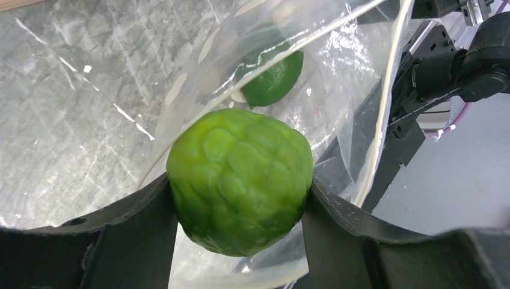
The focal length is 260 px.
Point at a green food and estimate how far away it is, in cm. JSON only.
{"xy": [239, 162], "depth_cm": 10.5}
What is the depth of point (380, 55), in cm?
36.7
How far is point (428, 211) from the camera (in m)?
0.438
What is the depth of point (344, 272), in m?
0.073
